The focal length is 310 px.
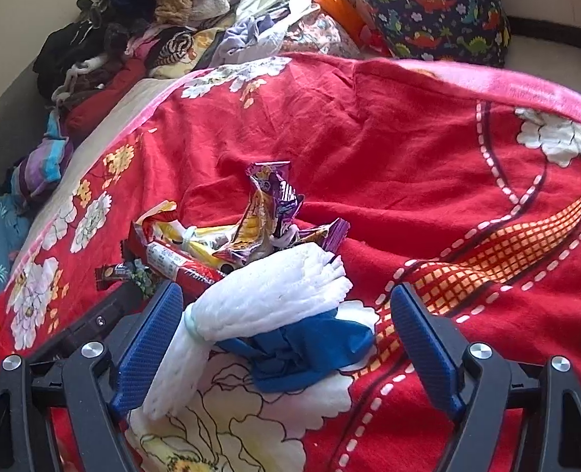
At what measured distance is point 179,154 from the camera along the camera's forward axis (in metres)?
0.36

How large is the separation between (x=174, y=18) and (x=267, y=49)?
61.4cm

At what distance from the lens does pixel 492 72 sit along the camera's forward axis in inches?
8.51

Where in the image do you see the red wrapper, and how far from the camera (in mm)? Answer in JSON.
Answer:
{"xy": [182, 265], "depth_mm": 168}

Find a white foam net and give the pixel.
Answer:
[279,293]

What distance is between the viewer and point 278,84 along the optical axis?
0.33 metres

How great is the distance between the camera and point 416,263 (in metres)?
0.15

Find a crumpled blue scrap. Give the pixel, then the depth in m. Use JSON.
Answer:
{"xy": [305, 349], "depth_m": 0.145}

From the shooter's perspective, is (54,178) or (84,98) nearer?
(54,178)

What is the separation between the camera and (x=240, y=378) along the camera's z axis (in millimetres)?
156

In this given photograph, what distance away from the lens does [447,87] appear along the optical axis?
0.19 metres

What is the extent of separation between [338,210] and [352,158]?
0.158 feet

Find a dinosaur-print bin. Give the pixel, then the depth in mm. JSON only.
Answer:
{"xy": [442, 3], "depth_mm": 672}

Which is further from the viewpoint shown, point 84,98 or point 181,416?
point 84,98

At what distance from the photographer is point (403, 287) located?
4.29 inches

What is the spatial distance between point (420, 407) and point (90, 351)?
12.8 cm

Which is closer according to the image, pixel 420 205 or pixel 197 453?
pixel 197 453

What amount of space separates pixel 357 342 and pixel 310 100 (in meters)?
0.22

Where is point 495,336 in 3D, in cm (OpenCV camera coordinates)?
(9.2, 4.8, 11.4)

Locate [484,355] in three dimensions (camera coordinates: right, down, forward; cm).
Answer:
(5.4, 3.5, 7.1)

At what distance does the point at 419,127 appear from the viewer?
20.3 centimetres
